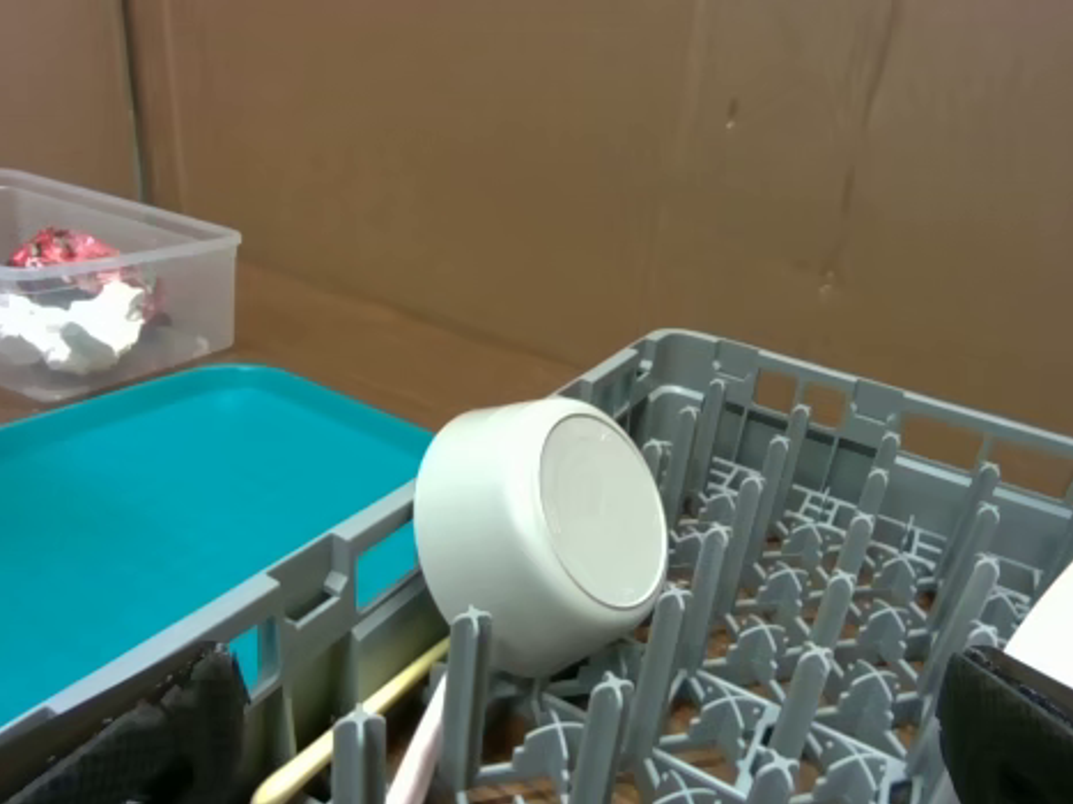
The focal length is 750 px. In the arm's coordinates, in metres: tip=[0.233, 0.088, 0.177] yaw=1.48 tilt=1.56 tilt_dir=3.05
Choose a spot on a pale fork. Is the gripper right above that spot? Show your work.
Pale fork: pixel (426, 747)
Where the gripper would land: below the picture
Gap right in the picture ≈ -0.037 m
Gap up in the picture ≈ 0.115 m
Picture right, in the arm's axes = (cos(yaw), sin(yaw)) = (cos(1.48), sin(1.48)) = (0.091, 0.996)
Picture up, in the arm's axes = (-sin(yaw), cos(yaw)) = (-0.996, 0.091)
Move = gap right × picture right + gap up × picture up = -0.037 × (0.091, 0.996) + 0.115 × (-0.996, 0.091) = (-0.118, -0.026) m
Target = tip + move = (0.233, 0.088) + (-0.118, -0.026) = (0.115, 0.062) m
Distance to move = √((-0.118)² + (-0.026)²) = 0.121 m
Lined up (within 0.02 m)? 0.121 ≥ 0.02, so no
